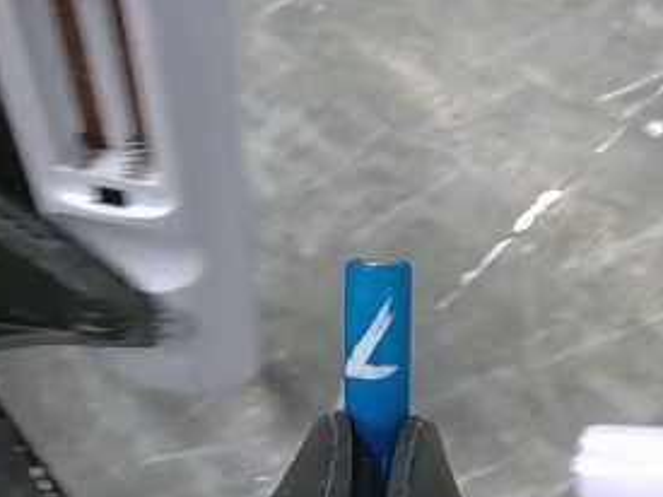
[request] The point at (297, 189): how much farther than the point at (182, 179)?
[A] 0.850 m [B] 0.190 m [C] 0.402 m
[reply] B
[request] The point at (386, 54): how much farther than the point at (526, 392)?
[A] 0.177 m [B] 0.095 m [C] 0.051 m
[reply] C
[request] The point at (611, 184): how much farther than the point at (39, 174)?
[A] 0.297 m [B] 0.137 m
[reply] B
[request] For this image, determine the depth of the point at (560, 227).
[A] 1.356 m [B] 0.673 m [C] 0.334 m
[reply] C
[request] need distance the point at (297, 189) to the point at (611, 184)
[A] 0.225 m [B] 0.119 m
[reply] B
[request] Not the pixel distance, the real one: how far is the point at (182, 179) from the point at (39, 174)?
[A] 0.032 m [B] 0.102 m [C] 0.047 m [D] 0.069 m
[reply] A
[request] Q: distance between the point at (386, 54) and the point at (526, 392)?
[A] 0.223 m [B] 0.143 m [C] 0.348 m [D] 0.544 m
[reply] B
